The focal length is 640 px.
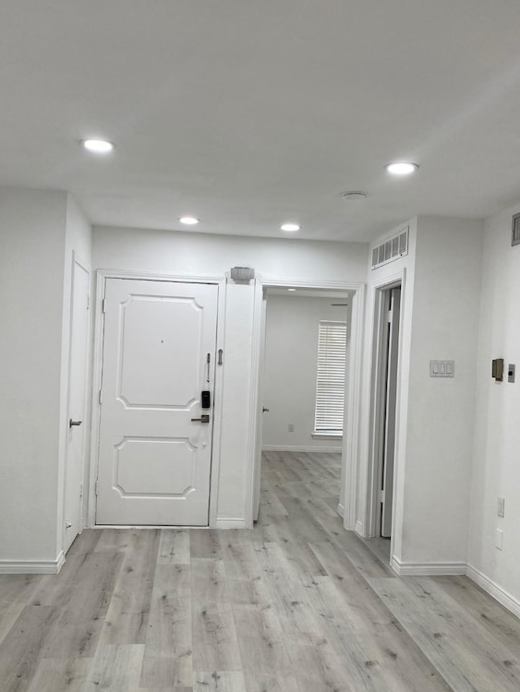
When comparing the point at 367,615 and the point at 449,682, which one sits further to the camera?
the point at 367,615

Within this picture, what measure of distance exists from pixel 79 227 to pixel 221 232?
1166mm

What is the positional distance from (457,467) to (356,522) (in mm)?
1321

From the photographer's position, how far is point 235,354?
5.28 m

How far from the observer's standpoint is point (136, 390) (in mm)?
5190

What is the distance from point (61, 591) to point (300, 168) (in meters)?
2.78

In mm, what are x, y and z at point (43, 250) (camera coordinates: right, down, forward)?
(-1361, -601, 4019)

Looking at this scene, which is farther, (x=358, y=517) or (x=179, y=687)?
(x=358, y=517)

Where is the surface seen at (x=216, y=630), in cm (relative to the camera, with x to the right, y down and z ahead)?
(-23, 149, 330)

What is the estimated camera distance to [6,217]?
3.98 meters

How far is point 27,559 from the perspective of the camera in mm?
3992

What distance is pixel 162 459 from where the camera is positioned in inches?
205

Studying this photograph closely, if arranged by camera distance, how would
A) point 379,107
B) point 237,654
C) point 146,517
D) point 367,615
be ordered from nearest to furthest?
point 379,107, point 237,654, point 367,615, point 146,517

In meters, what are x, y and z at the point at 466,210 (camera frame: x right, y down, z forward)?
(1.33, -0.87, 4.16)

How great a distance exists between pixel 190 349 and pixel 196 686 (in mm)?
2916

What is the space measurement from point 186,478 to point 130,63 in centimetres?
367

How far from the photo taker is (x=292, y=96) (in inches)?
94.9

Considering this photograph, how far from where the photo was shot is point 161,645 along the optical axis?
3.10 m

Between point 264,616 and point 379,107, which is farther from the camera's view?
point 264,616

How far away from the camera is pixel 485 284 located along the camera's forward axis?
14.2 ft

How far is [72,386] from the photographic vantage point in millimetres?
4438

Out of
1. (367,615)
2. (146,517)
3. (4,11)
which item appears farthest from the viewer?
(146,517)

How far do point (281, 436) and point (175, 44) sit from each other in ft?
26.0
